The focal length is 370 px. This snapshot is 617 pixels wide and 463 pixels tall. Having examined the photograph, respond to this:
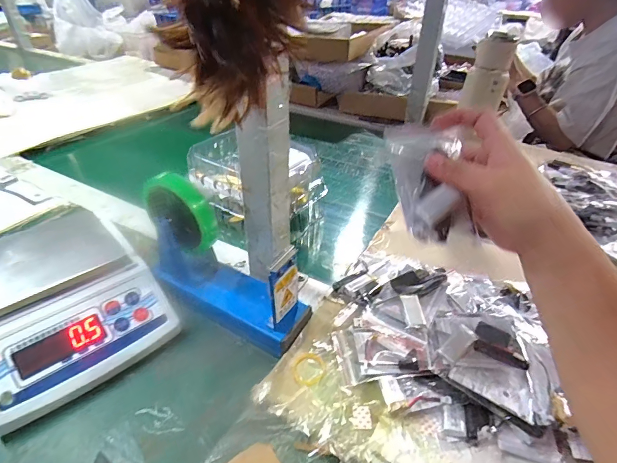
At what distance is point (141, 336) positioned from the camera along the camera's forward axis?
381mm

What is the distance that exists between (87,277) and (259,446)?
0.253 meters

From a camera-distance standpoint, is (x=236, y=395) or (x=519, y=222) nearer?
(x=519, y=222)

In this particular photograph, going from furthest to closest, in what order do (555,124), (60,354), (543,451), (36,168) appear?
(555,124)
(36,168)
(60,354)
(543,451)

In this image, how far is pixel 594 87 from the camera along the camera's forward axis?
0.870m

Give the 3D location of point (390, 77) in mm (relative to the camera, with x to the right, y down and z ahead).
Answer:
(217, -407, 968)

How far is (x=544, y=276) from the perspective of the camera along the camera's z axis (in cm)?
25.5

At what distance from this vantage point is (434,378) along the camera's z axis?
1.126 ft

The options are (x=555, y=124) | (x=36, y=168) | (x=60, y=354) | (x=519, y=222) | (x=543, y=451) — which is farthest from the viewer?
(x=555, y=124)

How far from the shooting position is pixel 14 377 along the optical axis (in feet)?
1.067

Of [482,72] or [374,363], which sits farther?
[482,72]

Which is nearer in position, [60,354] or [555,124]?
[60,354]

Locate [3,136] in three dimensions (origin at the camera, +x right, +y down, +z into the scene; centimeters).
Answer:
(-65.0, -20.1, 78.0)

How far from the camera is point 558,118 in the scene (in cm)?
95.7

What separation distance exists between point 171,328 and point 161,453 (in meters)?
0.122

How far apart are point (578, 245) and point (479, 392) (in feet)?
0.535

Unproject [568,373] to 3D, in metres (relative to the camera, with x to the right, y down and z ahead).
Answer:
(0.188, 0.103, 0.264)

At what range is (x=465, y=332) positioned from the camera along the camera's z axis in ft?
1.188

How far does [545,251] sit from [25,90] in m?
1.248

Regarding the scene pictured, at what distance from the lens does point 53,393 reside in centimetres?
33.3

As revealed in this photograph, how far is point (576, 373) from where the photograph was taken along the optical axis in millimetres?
259

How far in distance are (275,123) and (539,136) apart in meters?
0.993

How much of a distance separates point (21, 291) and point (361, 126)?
2.772 feet
